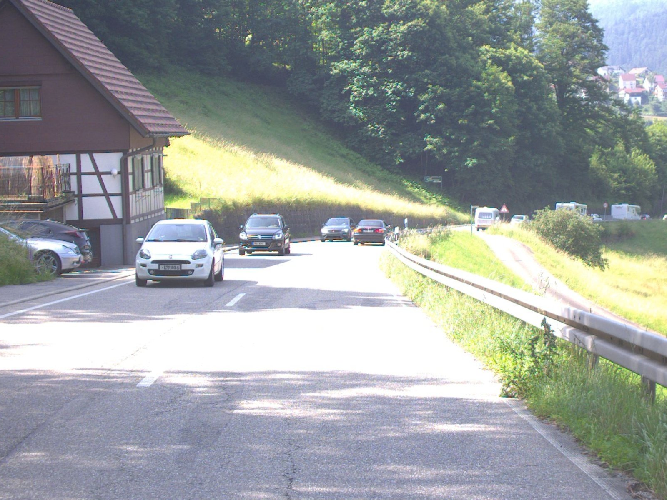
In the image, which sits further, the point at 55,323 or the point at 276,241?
the point at 276,241

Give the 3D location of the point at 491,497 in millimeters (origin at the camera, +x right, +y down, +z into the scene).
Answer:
(895, 1394, 8081)

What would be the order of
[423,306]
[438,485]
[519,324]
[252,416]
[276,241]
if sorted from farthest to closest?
1. [276,241]
2. [423,306]
3. [519,324]
4. [252,416]
5. [438,485]

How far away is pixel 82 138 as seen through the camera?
43.4 metres

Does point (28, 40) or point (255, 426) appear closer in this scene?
point (255, 426)

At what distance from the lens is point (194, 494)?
8.21 metres

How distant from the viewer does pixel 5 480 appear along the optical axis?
27.5 feet

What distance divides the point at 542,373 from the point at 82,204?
108 ft

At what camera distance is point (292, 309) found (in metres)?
23.8

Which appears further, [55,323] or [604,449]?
[55,323]

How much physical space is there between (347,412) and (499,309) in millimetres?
5059

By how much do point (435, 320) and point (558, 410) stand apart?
411 inches

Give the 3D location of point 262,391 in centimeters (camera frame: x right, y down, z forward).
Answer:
(-63, 125, 1274)

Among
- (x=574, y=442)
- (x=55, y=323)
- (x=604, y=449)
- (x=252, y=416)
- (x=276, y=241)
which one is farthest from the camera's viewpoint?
(x=276, y=241)

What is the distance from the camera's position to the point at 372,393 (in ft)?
41.6

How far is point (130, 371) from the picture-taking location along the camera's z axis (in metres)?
14.4

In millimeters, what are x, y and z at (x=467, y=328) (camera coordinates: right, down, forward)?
(1710, 995, 18151)

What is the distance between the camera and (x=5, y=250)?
3111cm

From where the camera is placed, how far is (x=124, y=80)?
44.7 metres

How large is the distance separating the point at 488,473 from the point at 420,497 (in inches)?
37.8

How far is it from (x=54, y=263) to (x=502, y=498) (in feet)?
92.1

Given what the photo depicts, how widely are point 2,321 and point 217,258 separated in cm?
1107

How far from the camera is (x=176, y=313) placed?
74.1ft
